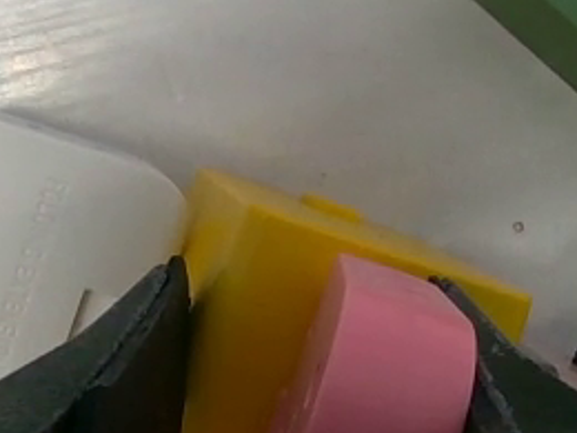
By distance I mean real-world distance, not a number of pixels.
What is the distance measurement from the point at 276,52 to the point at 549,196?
7.9cm

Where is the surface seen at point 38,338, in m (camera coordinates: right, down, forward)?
(-0.054, 0.027, 0.195)

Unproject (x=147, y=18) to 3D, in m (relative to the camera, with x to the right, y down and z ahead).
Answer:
(-0.031, -0.044, 0.197)

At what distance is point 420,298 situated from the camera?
11.4 centimetres

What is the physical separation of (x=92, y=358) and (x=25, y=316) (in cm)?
9.5

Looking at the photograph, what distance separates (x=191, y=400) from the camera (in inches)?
5.70

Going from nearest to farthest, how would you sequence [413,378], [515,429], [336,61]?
[515,429] < [413,378] < [336,61]

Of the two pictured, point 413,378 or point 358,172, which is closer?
point 413,378

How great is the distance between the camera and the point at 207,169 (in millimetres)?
199

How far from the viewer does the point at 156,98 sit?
0.654 feet

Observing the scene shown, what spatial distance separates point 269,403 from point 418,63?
0.098 metres

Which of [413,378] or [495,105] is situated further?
[495,105]

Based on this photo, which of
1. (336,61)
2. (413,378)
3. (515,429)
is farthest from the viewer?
(336,61)

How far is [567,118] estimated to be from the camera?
0.216 m

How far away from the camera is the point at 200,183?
0.193m

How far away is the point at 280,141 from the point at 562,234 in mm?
77

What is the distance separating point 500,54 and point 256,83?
0.061 meters

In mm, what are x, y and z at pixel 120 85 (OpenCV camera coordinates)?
(-37, -30, 198)

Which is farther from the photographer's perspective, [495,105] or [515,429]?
[495,105]

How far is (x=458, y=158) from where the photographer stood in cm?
21.3

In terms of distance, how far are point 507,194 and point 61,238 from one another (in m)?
0.108

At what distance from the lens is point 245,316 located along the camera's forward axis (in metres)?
0.143

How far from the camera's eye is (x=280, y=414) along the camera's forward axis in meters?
0.136
